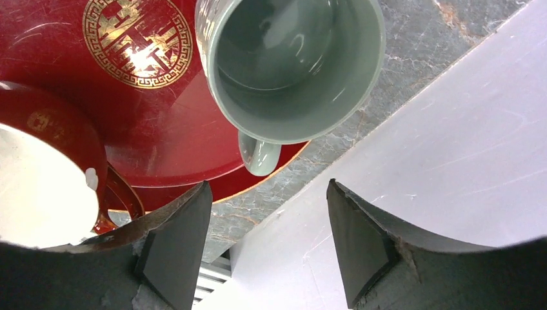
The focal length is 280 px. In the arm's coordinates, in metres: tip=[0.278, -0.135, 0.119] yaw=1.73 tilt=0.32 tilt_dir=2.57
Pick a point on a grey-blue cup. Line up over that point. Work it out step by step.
Grey-blue cup: at (291, 51)
Where the gripper would land: (258, 152)
Error right in the picture ≈ 0.042 m
Error up in the picture ≈ 0.036 m
Picture right, in the arm's axes = (cos(yaw), sin(yaw)) = (cos(1.73), sin(1.73)) = (-0.159, 0.987)
Picture up, in the arm's axes = (-sin(yaw), cos(yaw)) = (-0.987, -0.159)
Move = error right · picture right + error up · picture up = 0.042 · (-0.159, 0.987) + 0.036 · (-0.987, -0.159) = (-0.042, 0.036) m
Goal = tip + move = (0.278, -0.135) + (-0.042, 0.036) = (0.236, -0.099) m
Distance to move = √((-0.042)² + 0.036²) = 0.055 m
Lined up before moving (within 0.02 m)? 0.055 ≥ 0.02, so no
